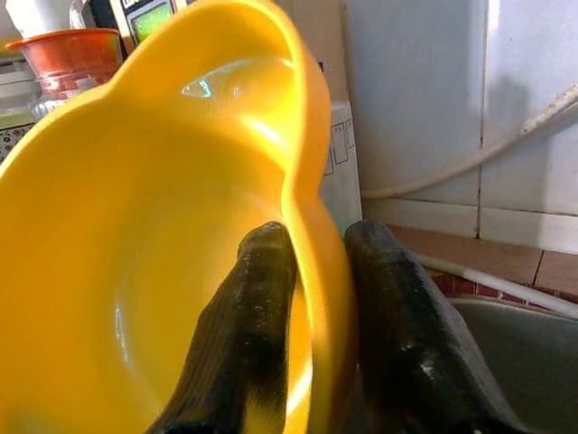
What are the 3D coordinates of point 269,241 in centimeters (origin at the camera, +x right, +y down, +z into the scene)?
(-0.4, 0.7, 8.0)

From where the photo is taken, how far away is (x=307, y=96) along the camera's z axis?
7.9 centimetres

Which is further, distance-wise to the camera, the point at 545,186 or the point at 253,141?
the point at 545,186

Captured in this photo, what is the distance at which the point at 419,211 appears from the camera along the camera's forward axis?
0.41 metres

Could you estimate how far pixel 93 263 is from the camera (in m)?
0.15

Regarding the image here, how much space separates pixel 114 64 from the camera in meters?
0.30

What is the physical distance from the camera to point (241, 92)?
0.12 m

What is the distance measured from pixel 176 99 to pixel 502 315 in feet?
1.01

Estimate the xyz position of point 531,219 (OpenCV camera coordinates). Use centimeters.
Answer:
(23.1, 0.7, 34.0)

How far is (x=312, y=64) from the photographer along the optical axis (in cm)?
8.4

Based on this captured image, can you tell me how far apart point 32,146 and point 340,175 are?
0.18 m

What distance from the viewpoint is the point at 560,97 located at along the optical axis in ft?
0.94

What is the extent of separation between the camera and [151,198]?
14.2 centimetres

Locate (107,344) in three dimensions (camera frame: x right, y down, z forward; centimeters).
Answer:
(-7.1, 5.3, 14.4)

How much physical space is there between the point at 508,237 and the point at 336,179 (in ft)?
0.73

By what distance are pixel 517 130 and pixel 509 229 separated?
99mm

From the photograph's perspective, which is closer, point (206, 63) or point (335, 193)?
point (206, 63)

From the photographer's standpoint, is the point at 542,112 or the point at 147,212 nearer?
the point at 147,212

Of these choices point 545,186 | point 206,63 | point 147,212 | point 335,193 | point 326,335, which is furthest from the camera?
point 545,186

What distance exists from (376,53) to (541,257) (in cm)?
25.3

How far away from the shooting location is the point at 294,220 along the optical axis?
0.07 metres

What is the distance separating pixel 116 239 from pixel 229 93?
0.07 metres

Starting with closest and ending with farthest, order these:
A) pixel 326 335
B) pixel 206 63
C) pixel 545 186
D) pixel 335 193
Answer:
1. pixel 326 335
2. pixel 206 63
3. pixel 335 193
4. pixel 545 186
